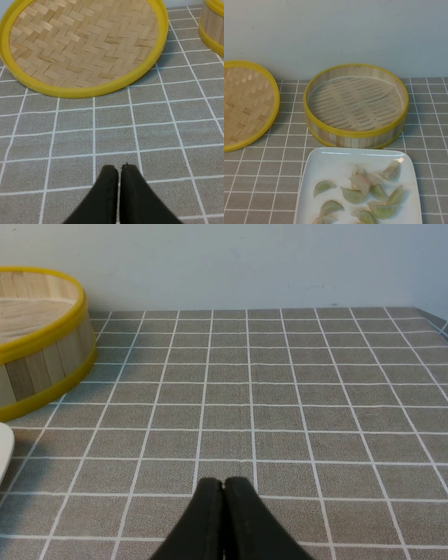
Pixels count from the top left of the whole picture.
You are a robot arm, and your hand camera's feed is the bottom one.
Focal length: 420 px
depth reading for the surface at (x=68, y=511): 11.7in
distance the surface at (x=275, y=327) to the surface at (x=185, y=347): 4.7in
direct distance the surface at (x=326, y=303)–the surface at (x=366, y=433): 10.2in
